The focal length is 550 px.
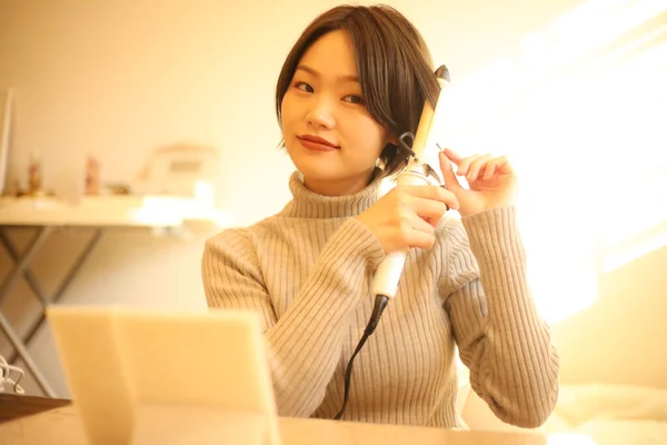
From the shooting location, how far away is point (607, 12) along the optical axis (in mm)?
1619

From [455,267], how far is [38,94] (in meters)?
1.97

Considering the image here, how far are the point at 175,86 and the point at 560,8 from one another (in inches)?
51.7

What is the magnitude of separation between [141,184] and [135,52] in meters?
0.52

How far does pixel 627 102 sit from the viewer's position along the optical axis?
161cm

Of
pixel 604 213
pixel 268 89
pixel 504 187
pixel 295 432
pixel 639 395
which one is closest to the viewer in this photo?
pixel 295 432

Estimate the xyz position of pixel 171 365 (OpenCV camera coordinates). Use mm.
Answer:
(-77, 68, 262)

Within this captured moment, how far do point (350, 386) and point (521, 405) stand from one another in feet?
0.68

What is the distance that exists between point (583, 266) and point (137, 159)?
1.55m

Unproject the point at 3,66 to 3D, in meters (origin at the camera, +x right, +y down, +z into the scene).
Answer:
(-1.30, -0.61, 2.16)

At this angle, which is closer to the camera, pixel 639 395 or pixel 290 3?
pixel 639 395

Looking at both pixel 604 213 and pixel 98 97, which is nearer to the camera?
pixel 604 213

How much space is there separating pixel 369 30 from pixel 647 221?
1227 millimetres

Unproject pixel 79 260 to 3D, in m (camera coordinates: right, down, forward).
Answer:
(-0.92, 0.14, 1.99)

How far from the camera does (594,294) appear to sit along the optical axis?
1.61 metres

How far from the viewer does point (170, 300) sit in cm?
198

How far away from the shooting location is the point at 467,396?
4.02 feet

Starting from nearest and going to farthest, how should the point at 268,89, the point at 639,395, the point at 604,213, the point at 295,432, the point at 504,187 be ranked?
1. the point at 295,432
2. the point at 504,187
3. the point at 639,395
4. the point at 604,213
5. the point at 268,89

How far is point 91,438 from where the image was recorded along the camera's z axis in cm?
31

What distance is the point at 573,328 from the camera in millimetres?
1617

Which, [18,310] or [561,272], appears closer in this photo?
[561,272]

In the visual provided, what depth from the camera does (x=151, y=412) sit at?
28 centimetres

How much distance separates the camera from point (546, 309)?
1.63 meters
